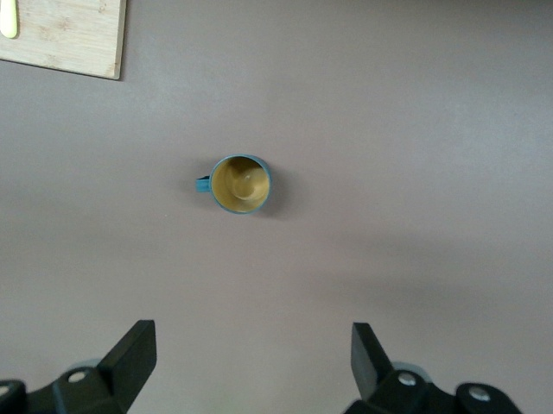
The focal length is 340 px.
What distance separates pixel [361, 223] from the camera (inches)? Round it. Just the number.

22

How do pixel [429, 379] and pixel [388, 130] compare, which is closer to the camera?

pixel [388, 130]

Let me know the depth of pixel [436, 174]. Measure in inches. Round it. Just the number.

21

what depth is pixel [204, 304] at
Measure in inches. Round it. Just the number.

24

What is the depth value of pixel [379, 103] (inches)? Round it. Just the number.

21

